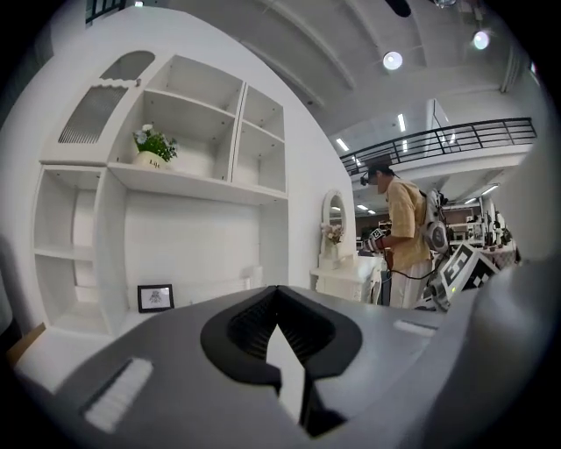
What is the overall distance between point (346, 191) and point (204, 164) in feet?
6.644

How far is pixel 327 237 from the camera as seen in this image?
3.836ft

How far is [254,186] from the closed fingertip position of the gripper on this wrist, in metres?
0.458

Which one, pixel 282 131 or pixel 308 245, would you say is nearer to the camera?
pixel 282 131

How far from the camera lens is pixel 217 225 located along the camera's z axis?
2.100 feet

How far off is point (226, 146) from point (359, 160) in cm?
518.3

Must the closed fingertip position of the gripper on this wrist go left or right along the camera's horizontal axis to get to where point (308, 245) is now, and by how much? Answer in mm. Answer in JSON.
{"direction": "right", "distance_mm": 263}

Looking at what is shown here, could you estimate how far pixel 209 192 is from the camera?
50.8 centimetres

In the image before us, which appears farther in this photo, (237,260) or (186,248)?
(237,260)

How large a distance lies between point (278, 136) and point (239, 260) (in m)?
0.742

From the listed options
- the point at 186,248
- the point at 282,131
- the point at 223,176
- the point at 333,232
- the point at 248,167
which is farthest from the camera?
the point at 333,232

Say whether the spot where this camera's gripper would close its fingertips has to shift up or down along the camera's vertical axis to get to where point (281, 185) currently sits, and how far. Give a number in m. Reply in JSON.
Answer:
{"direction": "up", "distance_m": 0.238}

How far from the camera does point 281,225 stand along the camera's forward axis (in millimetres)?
653

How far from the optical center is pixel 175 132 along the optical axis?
47.9 cm

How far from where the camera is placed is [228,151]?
1.522ft

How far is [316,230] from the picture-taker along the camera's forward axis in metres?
1.220

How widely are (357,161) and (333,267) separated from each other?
463.8 cm

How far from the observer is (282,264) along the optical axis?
63.2 cm

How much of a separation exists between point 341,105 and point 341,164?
13.608 feet

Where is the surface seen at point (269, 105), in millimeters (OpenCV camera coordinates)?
(-53, -729, 667)

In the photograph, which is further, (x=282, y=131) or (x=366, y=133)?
(x=366, y=133)

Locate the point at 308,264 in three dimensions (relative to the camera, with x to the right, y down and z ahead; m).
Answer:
(0.262, 0.367, 1.110)

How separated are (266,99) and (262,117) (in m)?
0.154

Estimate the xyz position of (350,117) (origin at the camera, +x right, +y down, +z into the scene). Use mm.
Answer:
(2798, -4094, 3953)

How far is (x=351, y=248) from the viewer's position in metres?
1.789

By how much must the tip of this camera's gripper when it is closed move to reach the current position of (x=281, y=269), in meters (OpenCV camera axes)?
(0.011, 0.182, 0.526)

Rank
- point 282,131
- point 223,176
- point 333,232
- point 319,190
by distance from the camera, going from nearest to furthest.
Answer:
point 223,176, point 282,131, point 333,232, point 319,190
